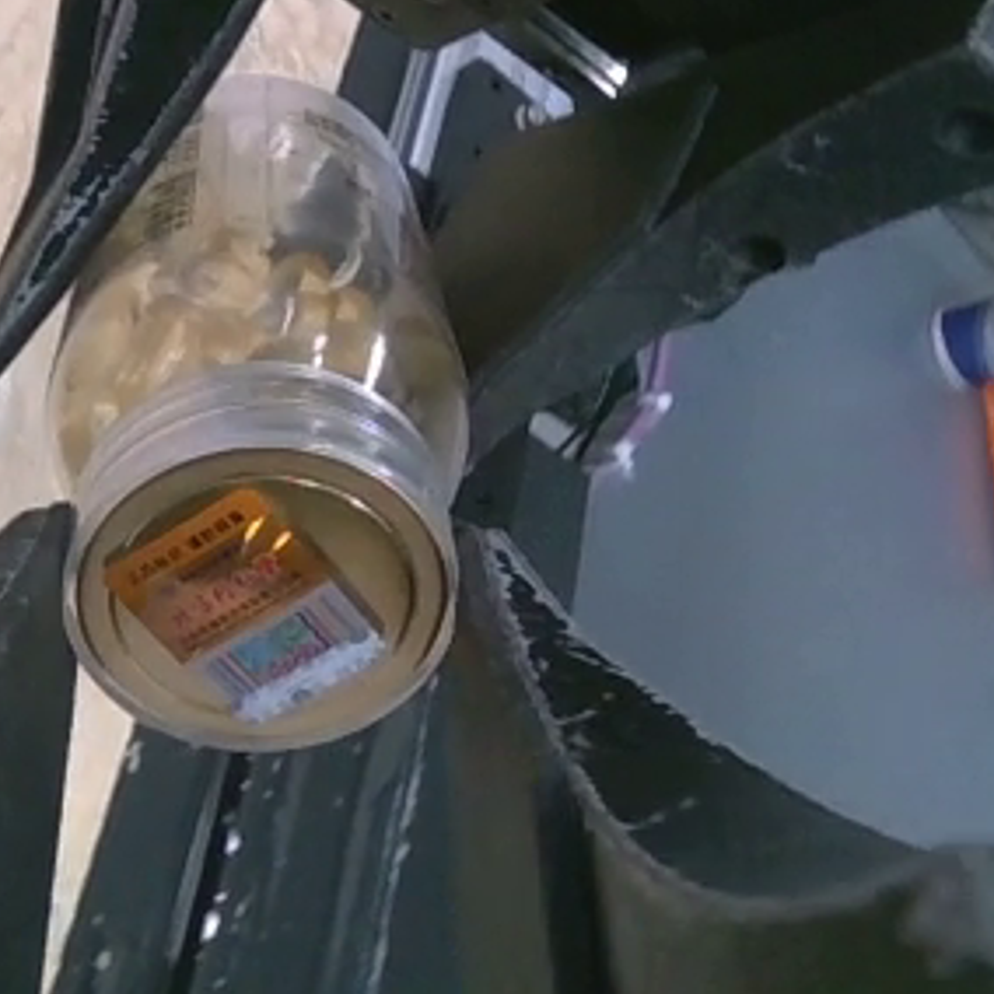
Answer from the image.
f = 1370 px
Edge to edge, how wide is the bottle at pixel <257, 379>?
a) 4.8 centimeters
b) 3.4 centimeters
a
